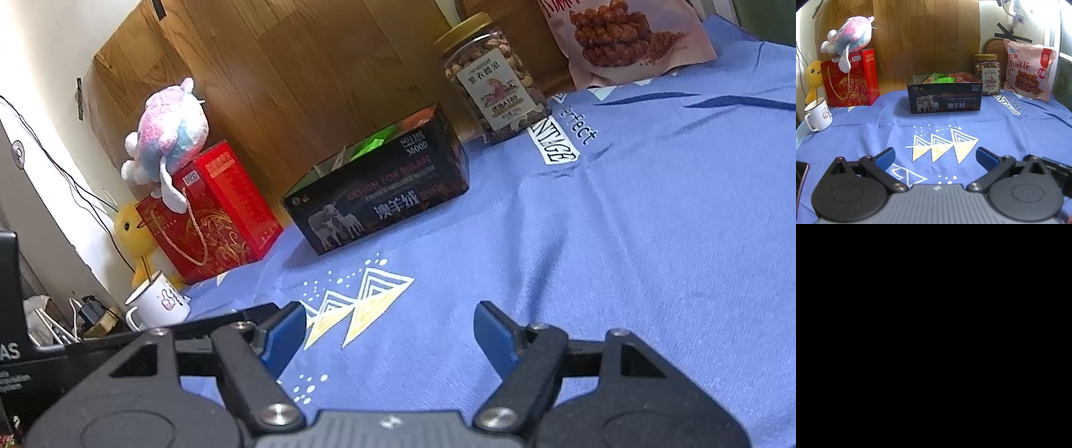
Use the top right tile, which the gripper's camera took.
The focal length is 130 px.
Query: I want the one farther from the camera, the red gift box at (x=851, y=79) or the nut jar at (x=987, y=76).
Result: the nut jar
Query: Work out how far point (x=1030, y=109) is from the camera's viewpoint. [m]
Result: 0.347 m
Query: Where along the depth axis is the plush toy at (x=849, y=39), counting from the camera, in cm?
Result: 26.3 cm
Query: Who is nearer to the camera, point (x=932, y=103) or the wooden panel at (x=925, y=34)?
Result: point (x=932, y=103)
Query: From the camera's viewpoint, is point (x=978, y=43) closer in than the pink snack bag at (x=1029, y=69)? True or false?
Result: false
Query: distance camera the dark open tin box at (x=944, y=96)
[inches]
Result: 13.2 in
